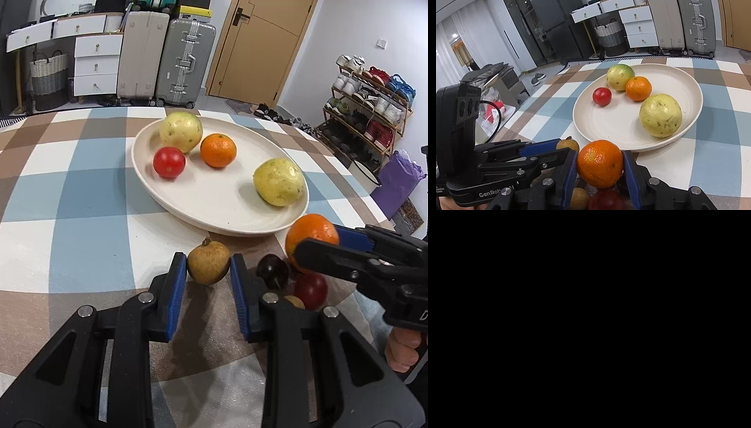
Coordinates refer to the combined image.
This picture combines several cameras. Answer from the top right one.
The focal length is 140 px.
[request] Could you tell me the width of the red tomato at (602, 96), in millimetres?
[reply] 36 mm
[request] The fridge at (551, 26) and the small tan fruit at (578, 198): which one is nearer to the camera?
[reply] the small tan fruit
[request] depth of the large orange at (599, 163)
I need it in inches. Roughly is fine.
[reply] 5 in
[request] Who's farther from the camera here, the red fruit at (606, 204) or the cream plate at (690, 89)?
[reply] the cream plate
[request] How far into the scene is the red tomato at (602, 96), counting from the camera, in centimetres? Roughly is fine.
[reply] 26 cm
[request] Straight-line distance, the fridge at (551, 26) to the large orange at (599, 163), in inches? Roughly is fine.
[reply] 105 in
